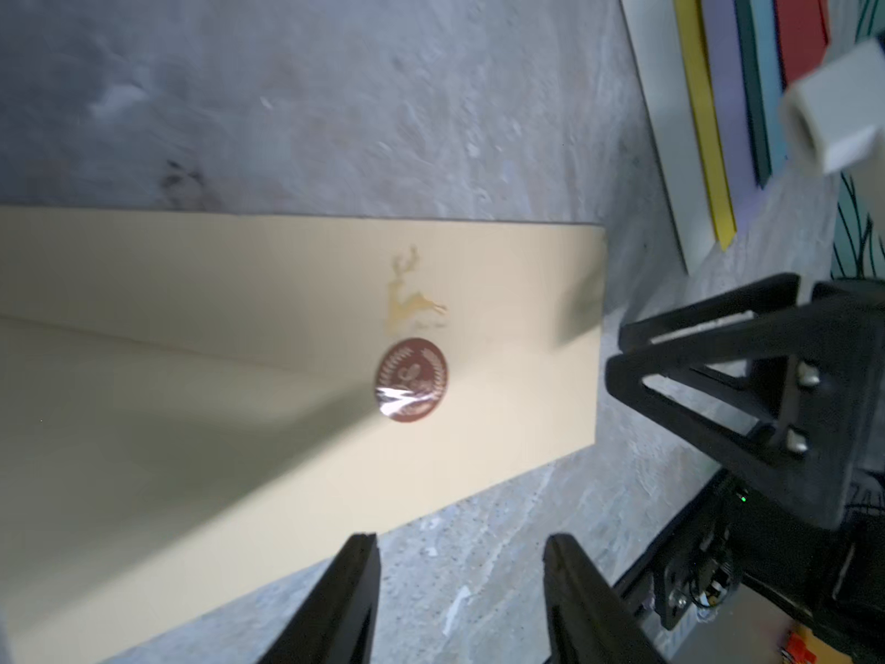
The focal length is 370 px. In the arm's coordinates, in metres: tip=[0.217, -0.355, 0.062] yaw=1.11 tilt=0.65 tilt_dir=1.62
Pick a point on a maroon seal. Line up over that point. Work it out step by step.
Maroon seal: pixel (410, 380)
Going straight down, the gripper lands at: (381, 460)
Gap right in the picture ≈ 0.013 m
Gap up in the picture ≈ 0.028 m
Picture right, in the arm's axes = (cos(yaw), sin(yaw)) = (cos(1.11), sin(1.11)) = (0.445, 0.896)
Picture up, in the arm's axes = (-sin(yaw), cos(yaw)) = (-0.896, 0.445)
Move = gap right × picture right + gap up × picture up = 0.013 × (0.445, 0.896) + 0.028 × (-0.896, 0.445) = (-0.019, 0.024) m
New position = tip + move = (0.217, -0.355) + (-0.019, 0.024) = (0.198, -0.331) m
Distance to move = √((-0.019)² + 0.024²) = 0.031 m
Lined up before the move (within 0.02 m)? 0.031 ≥ 0.02, so no
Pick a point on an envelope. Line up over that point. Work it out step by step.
Envelope: pixel (224, 344)
Going straight down, the gripper lands at: (381, 460)
Gap right in the picture ≈ -0.045 m
Gap up in the picture ≈ 0.047 m
Picture right, in the arm's axes = (cos(yaw), sin(yaw)) = (cos(1.11), sin(1.11)) = (0.445, 0.896)
Picture up, in the arm's axes = (-sin(yaw), cos(yaw)) = (-0.896, 0.445)
Move = gap right × picture right + gap up × picture up = -0.045 × (0.445, 0.896) + 0.047 × (-0.896, 0.445) = (-0.062, -0.019) m
New position = tip + move = (0.217, -0.355) + (-0.062, -0.019) = (0.155, -0.374) m
Distance to move = √((-0.062)² + (-0.019)²) = 0.065 m
Lined up before the move (within 0.02 m)? 0.065 ≥ 0.02, so no
